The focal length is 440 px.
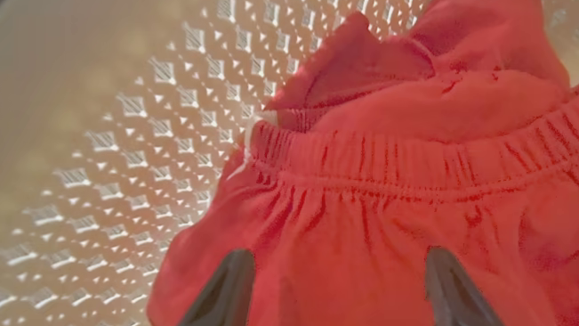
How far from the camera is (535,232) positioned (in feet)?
0.365

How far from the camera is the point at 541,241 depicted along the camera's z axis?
112mm

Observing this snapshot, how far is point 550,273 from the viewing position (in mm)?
116

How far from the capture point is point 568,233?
4.35 inches
